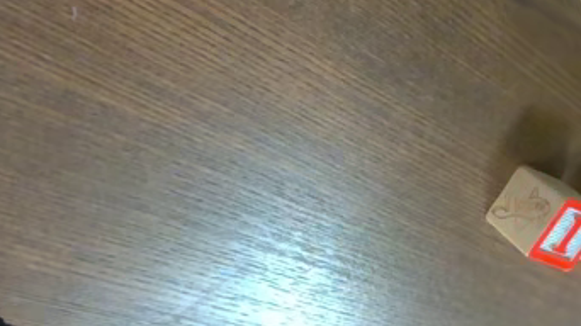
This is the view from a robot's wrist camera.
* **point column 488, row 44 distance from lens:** 211 millimeters.
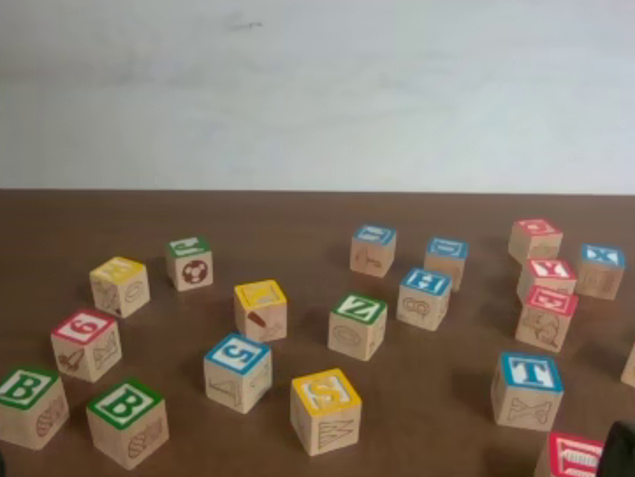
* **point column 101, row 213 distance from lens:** 561 millimeters.
